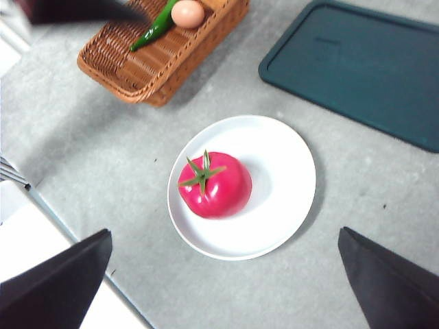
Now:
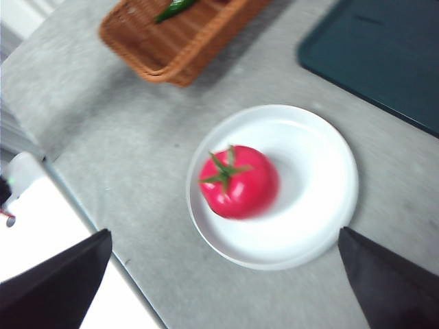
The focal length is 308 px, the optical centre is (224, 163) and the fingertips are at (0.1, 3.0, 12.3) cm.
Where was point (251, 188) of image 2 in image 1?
[226, 188]
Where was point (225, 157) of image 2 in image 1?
[201, 161]
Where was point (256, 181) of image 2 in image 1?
[230, 182]
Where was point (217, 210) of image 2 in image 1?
[196, 210]
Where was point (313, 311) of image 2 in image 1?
[288, 294]
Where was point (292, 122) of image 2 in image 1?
[259, 129]
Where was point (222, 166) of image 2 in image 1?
[199, 170]
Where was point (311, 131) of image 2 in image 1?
[276, 135]
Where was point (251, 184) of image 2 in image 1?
[226, 184]
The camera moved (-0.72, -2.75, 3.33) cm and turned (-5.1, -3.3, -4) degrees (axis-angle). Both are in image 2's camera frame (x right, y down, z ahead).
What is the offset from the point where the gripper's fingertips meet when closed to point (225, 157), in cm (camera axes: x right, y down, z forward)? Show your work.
Same point in image 1: (201, 161)
Lens distortion: small
Without the rotation = (201, 161) rotated by (5.1, 3.3, 4) degrees = (220, 133)
Disparity in y = 133 - 157 = -24 px
Pixels from centre = 133 - 163 = -30 px
Depth = (focal length × move down - pixels from centre × move ahead) / disparity = (308 × (-2.75) - (-30) × 3.33) / (-24) = (-847 - (-99.9)) / (-24) = -747.1 / (-24) = 31.1 cm
Right of the camera = (x - centre x) × depth / focal length = (225 - 224) × 31.1 / 308 = 0.1 cm
Down from the camera = (y - centre y) × depth / focal length = (157 - 163) × 31.1 / 308 = -0.6 cm
From the fingertips = (right, down, depth) - fingertips = (0.1, -0.6, 31.1) - (0.1, 3.0, 12.3) = (0.0, -3.6, 18.8) cm
Between the fingers? no
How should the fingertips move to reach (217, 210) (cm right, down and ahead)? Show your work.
Same point in image 1: (196, 210)
Lens distortion: small
Without the rotation = (196, 210) rotated by (5.1, 3.3, 4) degrees = (212, 181)
Disparity in y = 181 - 210 = -29 px
Pixels from centre = 181 - 163 = 18 px
Depth = (focal length × move down - pixels from centre × move ahead) / disparity = (308 × (-2.75) - 18 × 3.33) / (-29) = (-847 - 59.94) / (-29) = -906.94 / (-29) = 31.3 cm
Right of the camera = (x - centre x) × depth / focal length = (217 - 224) × 31.3 / 308 = -0.7 cm
Down from the camera = (y - centre y) × depth / focal length = (210 - 163) × 31.3 / 308 = 4.8 cm
From the fingertips = (right, down, depth) - fingertips = (-0.7, 4.8, 31.3) - (0.1, 3.0, 12.3) = (-0.8, 1.8, 19.0) cm
Between the fingers? no
